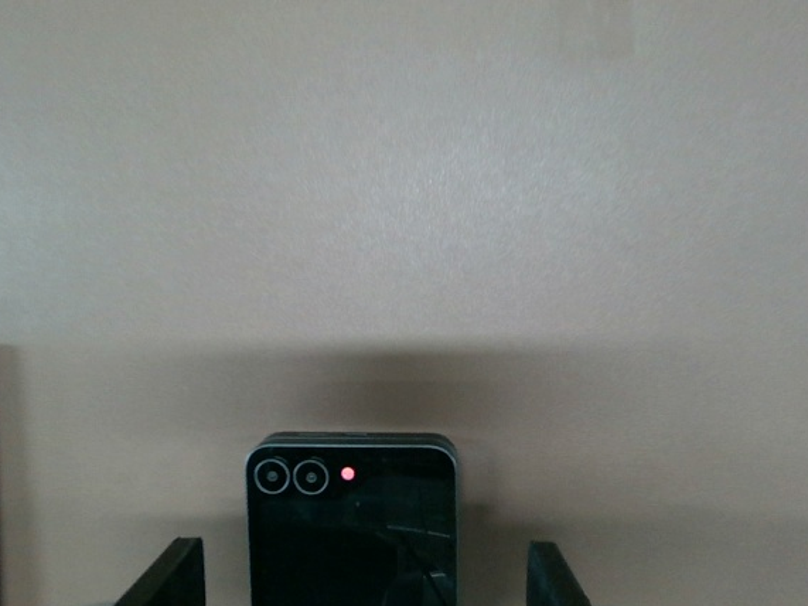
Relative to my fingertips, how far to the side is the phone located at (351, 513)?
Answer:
That's 0.2 inches left.
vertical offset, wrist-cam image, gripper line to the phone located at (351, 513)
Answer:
Estimate: 0.4 inches up.
